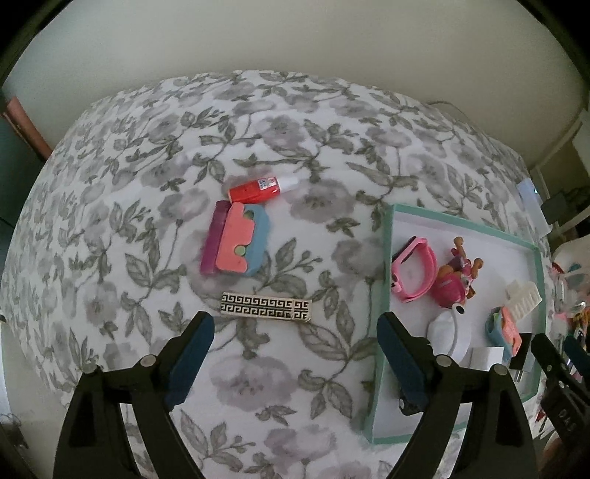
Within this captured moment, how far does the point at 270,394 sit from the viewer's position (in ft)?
0.59

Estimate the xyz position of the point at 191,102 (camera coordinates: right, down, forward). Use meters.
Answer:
(-0.188, -0.275, 0.318)

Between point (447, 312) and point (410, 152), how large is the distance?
0.22m

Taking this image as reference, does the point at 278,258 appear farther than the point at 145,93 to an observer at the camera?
No

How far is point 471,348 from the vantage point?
18.4 centimetres

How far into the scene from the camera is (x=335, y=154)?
266 millimetres

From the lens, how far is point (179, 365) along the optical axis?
0.234ft

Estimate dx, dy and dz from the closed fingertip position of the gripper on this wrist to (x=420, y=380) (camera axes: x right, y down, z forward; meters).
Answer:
(0.046, 0.011, -0.068)

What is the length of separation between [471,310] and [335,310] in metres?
0.17

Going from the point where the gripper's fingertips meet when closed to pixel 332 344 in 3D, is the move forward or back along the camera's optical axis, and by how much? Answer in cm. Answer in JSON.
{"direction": "forward", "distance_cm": 6.6}

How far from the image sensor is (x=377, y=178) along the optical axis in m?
0.25

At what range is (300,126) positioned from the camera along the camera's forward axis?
0.929ft

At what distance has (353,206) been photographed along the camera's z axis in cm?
24.2

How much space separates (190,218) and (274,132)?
16.2 centimetres

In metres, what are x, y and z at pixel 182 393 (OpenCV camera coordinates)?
(-0.043, 0.055, 0.068)

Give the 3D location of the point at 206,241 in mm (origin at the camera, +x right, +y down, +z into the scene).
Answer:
(-90, -11, 221)

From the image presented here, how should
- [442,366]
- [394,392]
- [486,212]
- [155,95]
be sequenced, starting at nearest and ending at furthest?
[442,366], [394,392], [486,212], [155,95]

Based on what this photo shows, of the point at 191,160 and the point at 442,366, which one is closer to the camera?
the point at 442,366

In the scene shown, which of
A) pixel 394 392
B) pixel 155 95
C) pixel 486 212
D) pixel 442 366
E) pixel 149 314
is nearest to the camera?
pixel 442 366

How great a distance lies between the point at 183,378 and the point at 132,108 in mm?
559

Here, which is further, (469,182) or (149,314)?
(469,182)

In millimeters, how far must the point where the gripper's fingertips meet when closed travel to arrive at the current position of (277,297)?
82

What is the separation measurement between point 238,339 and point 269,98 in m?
0.35

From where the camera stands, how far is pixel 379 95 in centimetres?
32.0

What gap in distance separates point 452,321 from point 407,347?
5.11 inches

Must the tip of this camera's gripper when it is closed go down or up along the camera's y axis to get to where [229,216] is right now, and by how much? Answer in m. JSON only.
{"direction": "up", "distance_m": 0.071}

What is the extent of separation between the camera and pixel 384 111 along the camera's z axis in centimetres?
30.4
